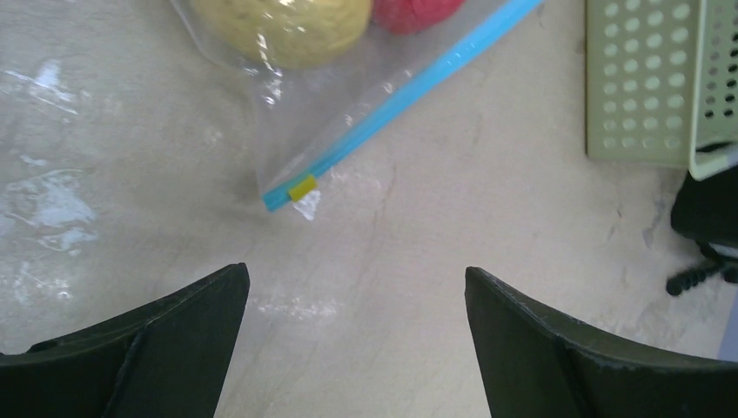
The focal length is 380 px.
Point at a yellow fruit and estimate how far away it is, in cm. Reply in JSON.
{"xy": [291, 34], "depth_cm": 14.1}
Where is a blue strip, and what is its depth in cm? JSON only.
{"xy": [480, 39], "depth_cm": 20.9}
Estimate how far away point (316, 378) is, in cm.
23.6
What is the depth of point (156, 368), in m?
0.085
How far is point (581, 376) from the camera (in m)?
0.066
